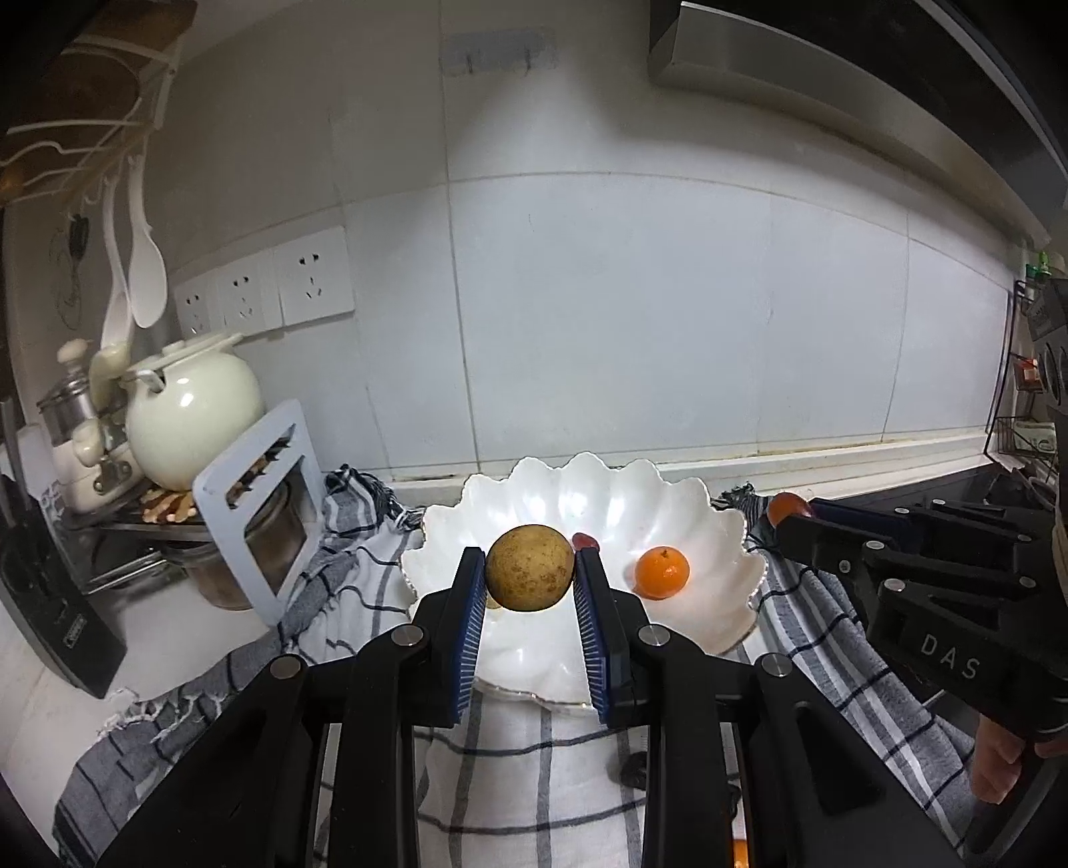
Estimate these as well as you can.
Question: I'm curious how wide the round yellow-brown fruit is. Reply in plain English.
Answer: Probably around 2.5 centimeters.

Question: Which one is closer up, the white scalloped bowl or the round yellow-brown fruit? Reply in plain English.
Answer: Pretty sure it's the round yellow-brown fruit.

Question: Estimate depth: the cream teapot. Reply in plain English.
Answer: 26.4 centimeters from the camera.

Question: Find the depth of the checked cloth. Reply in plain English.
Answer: Its depth is about 19.2 centimeters.

